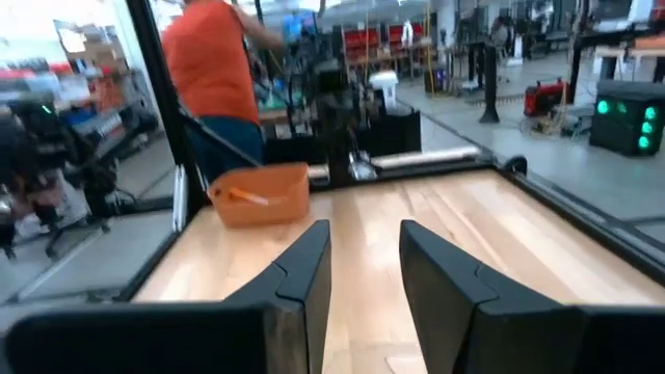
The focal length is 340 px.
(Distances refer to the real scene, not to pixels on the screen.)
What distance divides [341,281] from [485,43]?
4688 mm

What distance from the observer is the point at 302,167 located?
2.536 feet

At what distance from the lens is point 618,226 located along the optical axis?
2.020 m

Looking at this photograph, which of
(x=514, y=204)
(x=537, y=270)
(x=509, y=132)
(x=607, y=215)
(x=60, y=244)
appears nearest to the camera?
(x=537, y=270)

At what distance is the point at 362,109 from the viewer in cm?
62.1

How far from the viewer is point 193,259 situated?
23.97 inches

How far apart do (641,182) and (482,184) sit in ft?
8.785

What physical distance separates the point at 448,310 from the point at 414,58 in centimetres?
575.1

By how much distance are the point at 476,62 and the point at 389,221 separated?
5.500m

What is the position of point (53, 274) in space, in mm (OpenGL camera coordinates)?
(-1993, -617, -2380)

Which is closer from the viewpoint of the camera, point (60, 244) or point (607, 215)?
point (607, 215)

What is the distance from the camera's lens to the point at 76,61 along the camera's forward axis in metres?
4.413

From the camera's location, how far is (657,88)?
9.437 ft

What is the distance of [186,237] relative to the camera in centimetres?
70.1

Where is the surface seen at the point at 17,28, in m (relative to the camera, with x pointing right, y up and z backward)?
(-3.728, 1.894, -3.956)

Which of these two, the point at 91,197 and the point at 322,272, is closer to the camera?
the point at 322,272

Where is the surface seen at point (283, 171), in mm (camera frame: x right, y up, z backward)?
(-114, 39, -786)

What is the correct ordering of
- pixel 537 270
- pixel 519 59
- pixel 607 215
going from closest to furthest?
pixel 537 270
pixel 607 215
pixel 519 59

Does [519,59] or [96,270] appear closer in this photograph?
[96,270]

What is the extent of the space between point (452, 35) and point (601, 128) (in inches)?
106.85

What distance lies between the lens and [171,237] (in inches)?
27.66

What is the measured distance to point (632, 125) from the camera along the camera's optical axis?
2.893m
